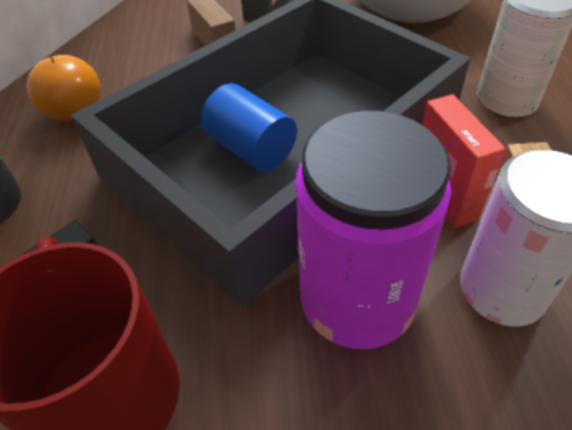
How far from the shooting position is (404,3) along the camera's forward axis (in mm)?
570

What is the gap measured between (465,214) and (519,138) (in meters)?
0.139

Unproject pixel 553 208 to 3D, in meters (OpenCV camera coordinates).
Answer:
(0.155, -0.004, 0.281)

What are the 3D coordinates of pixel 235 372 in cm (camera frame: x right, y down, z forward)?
(-3.3, 10.8, 35.8)

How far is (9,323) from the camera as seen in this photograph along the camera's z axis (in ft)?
1.004

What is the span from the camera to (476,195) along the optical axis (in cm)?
39.8

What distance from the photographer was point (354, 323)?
32.9 cm

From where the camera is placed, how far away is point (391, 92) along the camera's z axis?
1.775 feet

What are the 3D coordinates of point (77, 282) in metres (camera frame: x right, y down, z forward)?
(-0.127, 0.041, 0.322)

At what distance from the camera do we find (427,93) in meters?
0.427

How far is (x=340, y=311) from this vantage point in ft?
1.063

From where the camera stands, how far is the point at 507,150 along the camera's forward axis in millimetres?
453

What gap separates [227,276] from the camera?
1.204ft
